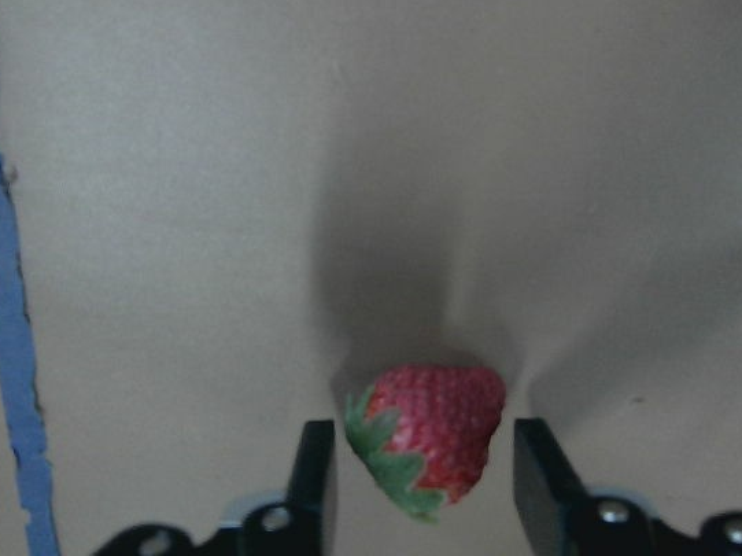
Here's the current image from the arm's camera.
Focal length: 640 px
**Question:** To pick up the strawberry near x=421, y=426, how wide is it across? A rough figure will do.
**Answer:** 0.04m

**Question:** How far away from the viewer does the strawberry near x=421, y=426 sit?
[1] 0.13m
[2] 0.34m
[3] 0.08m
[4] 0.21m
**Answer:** [1]

